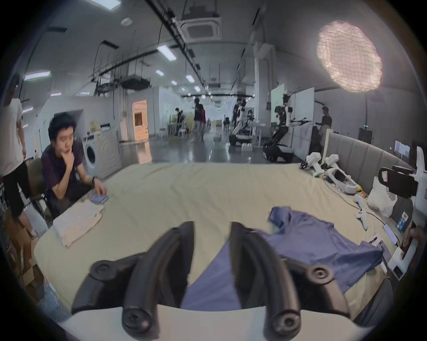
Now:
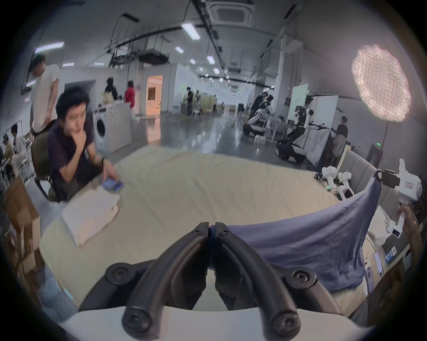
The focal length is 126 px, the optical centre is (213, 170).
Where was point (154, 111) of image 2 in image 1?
[142, 136]
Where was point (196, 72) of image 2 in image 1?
[179, 93]
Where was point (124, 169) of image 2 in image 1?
[110, 184]
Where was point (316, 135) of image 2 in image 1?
[300, 131]
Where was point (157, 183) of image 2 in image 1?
[137, 193]
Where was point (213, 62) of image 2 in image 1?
[192, 80]
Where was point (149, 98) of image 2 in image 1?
[137, 124]
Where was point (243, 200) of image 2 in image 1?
[218, 198]
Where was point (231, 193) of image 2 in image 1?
[206, 193]
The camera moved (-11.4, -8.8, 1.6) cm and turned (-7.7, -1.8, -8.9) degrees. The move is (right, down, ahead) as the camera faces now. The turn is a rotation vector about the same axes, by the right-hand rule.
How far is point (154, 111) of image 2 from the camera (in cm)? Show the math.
In image 1: (142, 136)
Lens distortion: too large to triangulate
Depth by eye ≈ 604.3 cm
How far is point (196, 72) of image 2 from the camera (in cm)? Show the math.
In image 1: (179, 93)
Lens distortion: too large to triangulate
Depth by eye ≈ 564.9 cm
